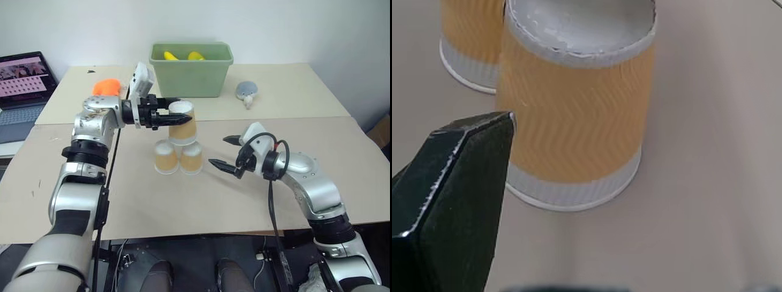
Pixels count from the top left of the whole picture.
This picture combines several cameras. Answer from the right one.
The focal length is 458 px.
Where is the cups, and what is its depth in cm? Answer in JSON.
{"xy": [577, 101], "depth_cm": 15.8}
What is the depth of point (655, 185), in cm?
21.2
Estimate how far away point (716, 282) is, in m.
0.185
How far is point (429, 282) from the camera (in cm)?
6.1
